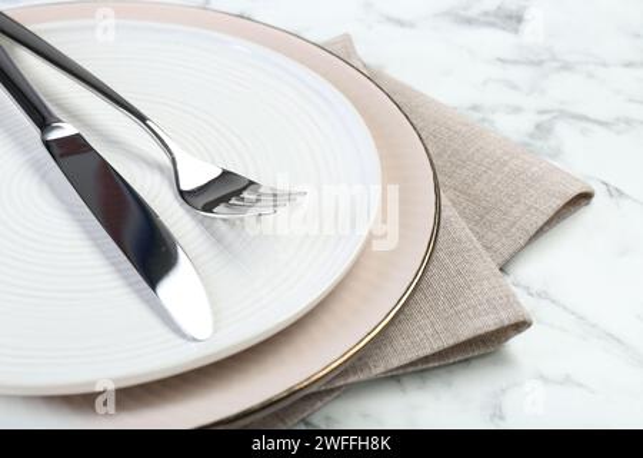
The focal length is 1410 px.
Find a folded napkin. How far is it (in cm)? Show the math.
Position in the image: (462, 251)
Opposite edges: (290, 425), (502, 139)
Size in pixels = √((502 − 290)² + (425 − 139)²) = 356 px
Actual size ≈ 17.0 cm
Distance = focal length × actual size ÷ size in pixels = 1410 × 17.0 ÷ 356 = 67.3 cm
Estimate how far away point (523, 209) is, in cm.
69.1
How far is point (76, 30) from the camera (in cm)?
72.5
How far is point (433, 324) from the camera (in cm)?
62.4
